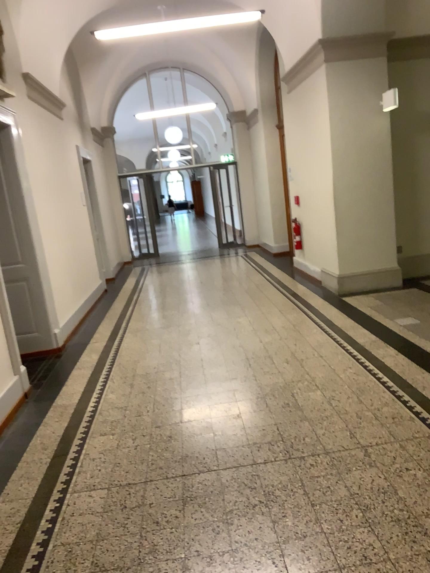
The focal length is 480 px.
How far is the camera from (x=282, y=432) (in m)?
2.91

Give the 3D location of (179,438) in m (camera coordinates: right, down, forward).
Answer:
(-0.23, 0.96, 2.97)

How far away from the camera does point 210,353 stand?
4.41 m

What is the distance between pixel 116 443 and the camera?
3.01m

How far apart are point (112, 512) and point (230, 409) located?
1.14m

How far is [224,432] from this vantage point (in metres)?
2.99

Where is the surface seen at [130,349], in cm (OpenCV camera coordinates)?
(-86, 65, 482)

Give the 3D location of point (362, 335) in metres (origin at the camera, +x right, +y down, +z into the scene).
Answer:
(1.35, 0.47, 4.39)

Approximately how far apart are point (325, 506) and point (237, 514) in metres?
0.41

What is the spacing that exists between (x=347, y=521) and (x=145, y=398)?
1.89 meters

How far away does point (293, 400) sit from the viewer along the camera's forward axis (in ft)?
10.8

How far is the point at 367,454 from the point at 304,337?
78.7 inches

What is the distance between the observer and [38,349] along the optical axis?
189 inches

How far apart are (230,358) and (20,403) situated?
69.2 inches

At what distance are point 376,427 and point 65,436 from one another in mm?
1983

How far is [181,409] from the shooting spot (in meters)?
3.37

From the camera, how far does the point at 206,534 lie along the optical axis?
213 cm

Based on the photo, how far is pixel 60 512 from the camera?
2.40 metres
